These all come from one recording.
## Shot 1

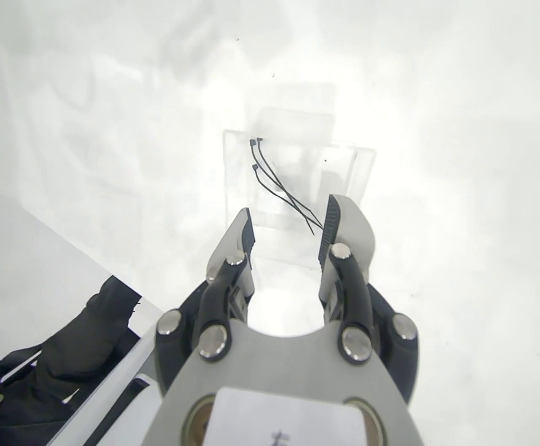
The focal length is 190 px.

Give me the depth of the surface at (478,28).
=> Estimated at 106mm.
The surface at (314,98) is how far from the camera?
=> That's 134mm.
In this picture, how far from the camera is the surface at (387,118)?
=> 131mm from the camera.
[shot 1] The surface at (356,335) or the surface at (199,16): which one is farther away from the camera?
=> The surface at (199,16) is the farther one.
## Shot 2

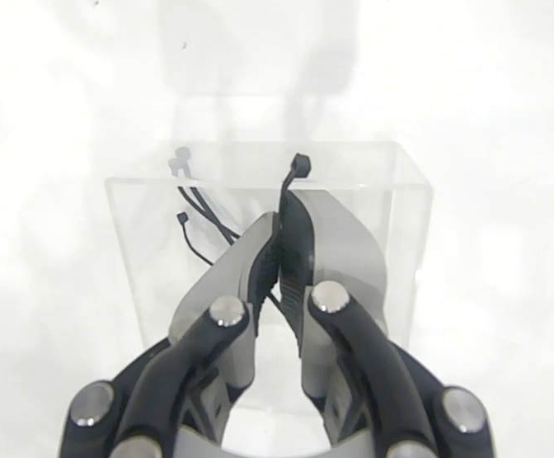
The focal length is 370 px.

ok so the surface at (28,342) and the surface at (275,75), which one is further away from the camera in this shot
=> The surface at (28,342) is further.
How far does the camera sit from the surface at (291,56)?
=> Looks like 120mm.
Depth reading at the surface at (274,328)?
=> About 175mm from the camera.
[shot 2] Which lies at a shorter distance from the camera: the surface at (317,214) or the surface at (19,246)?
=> The nearer one is the surface at (317,214).
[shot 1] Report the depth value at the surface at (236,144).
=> The surface at (236,144) sits about 157mm away.
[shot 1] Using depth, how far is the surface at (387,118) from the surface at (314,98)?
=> Roughly 53mm in a straight line.
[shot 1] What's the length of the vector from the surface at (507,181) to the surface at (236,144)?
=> 202mm or so.
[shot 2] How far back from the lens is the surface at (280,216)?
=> Approximately 120mm.
